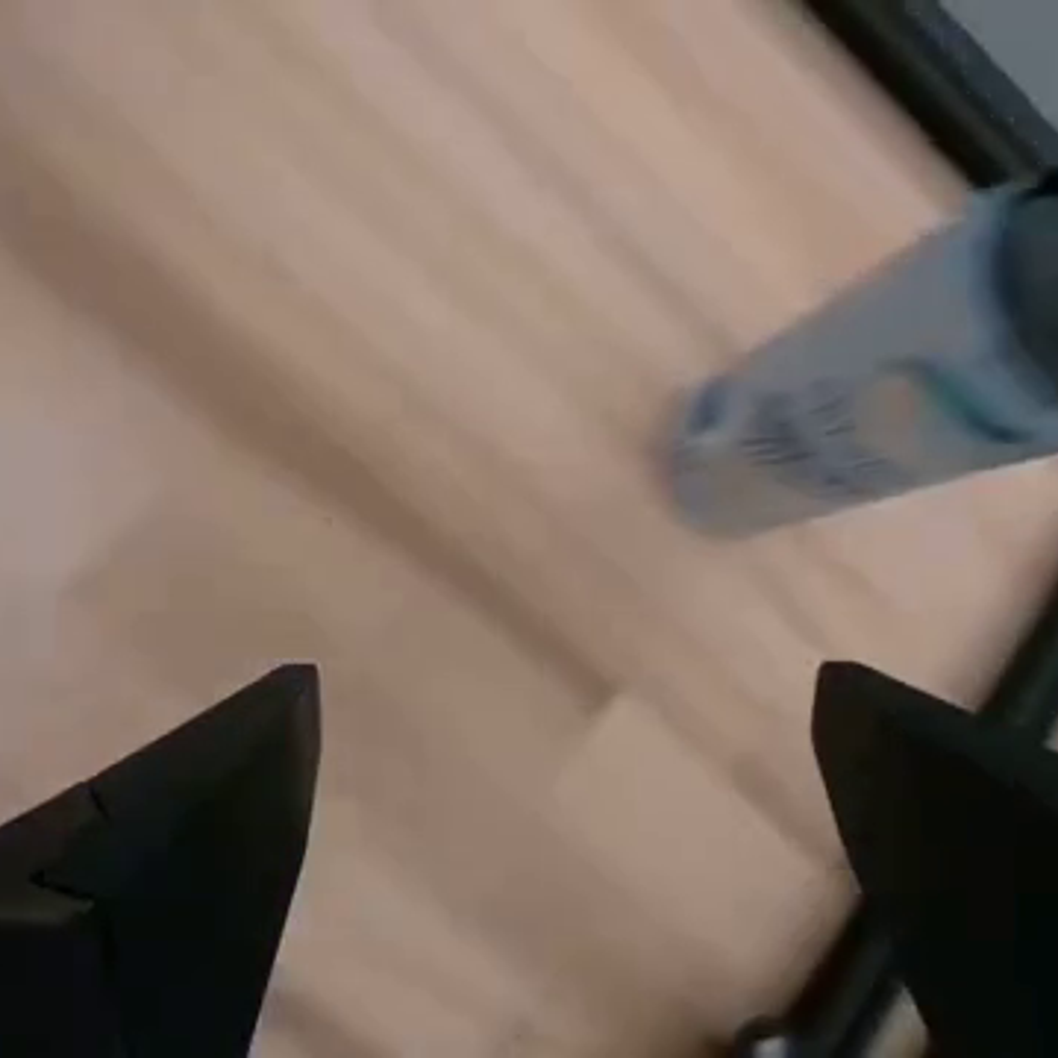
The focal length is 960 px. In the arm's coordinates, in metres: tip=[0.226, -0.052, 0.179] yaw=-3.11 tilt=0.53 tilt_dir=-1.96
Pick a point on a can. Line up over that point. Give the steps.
Can: at (1003, 348)
Going straight down, the gripper lands at: (373, 668)
Offset right in the image: about 0.106 m
Offset up in the image: about 0.065 m
Image right, in the arm's axes = (cos(yaw), sin(yaw)) = (cos(-3.11), sin(-3.11)) = (-1.000, -0.032)
Image up, in the arm's axes = (-sin(yaw), cos(yaw)) = (0.032, -1.000)
Move = offset right * image right + offset up * image up = 0.106 * (-1.000, -0.032) + 0.065 * (0.032, -1.000) = (-0.104, -0.068) m
Goal = tip + move = (0.226, -0.052) + (-0.104, -0.068) = (0.122, -0.120) m
Length of the move = sqrt((-0.104)^2 + (-0.068)^2) = 0.124 m
Lined up to begin with (within 0.02 m)? 0.124 >= 0.02, so no
